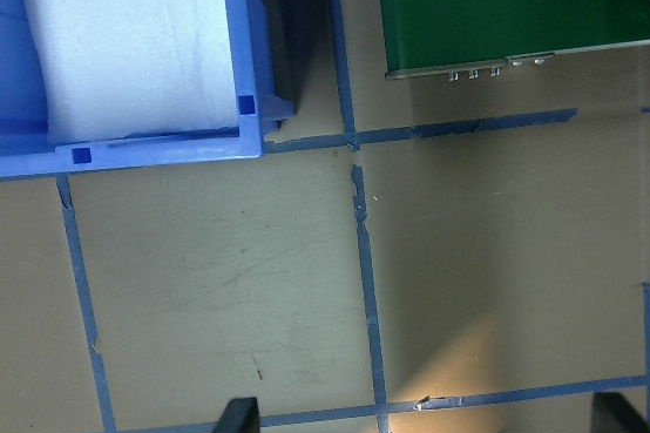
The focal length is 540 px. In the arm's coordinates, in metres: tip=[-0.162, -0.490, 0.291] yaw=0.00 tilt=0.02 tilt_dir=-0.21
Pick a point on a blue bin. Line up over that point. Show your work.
Blue bin: at (27, 155)
Where the gripper would land: (387, 239)
Gap right in the picture ≈ -0.205 m
Gap up in the picture ≈ 0.077 m
Picture right, in the arm's axes = (cos(yaw), sin(yaw)) = (cos(0.00), sin(0.00)) = (1.000, 0.000)
Picture up, in the arm's axes = (-sin(yaw), cos(yaw)) = (0.000, 1.000)
Move = gap right × picture right + gap up × picture up = -0.205 × (1.000, 0.000) + 0.077 × (0.000, 1.000) = (-0.205, 0.077) m
Target = tip + move = (-0.162, -0.490) + (-0.205, 0.077) = (-0.367, -0.413) m
Distance to move = √((-0.205)² + 0.077²) = 0.219 m
Lined up already (within 0.02 m)? 0.219 ≥ 0.02, so no
